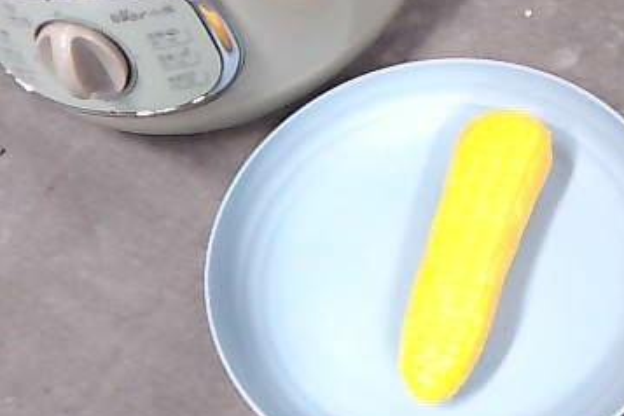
[request] Before I go further, how long is the corn? Answer in cm. Tell me briefly.
[reply] It comes to about 13.0 cm.
[request] Does the corn stretch wider than 6.2 cm? Write 1 for yes and 0 for no.
[reply] 0
[request] How far is the light-blue plate from me, looking through this camera? Answer in cm. Tell me briefly.
[reply] About 37.1 cm.
[request] What's the depth of the corn in this frame? Answer in cm. Tell me briefly.
[reply] 32.9 cm, roughly.
